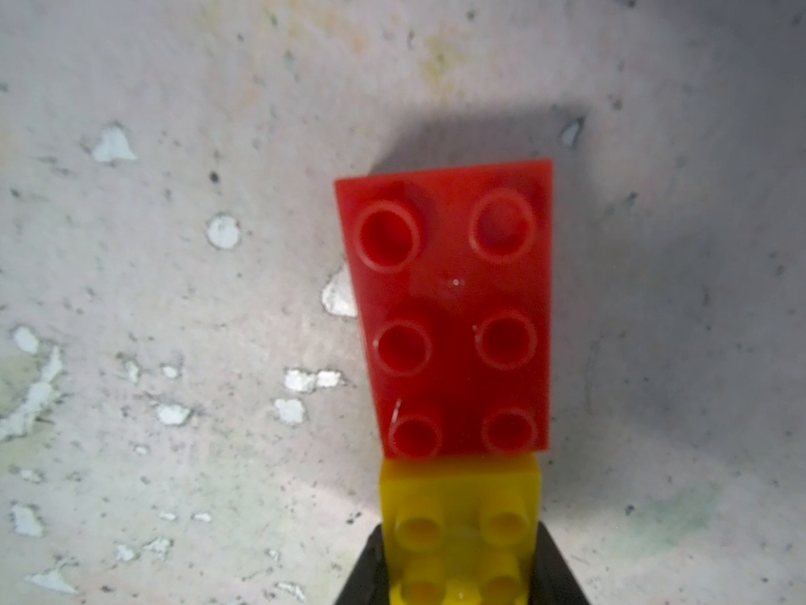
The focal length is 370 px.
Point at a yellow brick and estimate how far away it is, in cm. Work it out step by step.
Location: (457, 533)
Edges: (385, 553), (535, 548)
Span in the image = √((535 − 385)² + (553 − 548)²) = 150 px
Real span ≈ 3.1 cm
Distance from the camera = focal length × real span / span in the image = 370 × 3.1 / 150 = 7.6 cm
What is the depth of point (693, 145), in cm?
6.8
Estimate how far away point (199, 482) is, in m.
0.100
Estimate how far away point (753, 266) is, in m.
0.075
